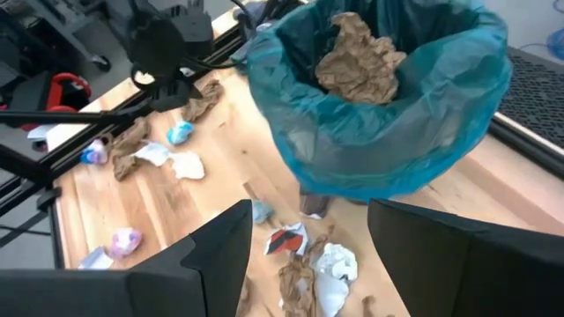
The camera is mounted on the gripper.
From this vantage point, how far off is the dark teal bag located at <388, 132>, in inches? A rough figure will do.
9 in
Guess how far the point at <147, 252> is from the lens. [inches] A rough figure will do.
20 in
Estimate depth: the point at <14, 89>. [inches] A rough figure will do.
82 in
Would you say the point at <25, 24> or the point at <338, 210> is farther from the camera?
the point at <25, 24>
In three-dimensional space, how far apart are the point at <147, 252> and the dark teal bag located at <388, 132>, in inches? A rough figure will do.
18 in
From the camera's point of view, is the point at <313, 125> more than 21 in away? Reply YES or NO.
NO
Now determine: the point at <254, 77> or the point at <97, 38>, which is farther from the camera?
the point at <97, 38>
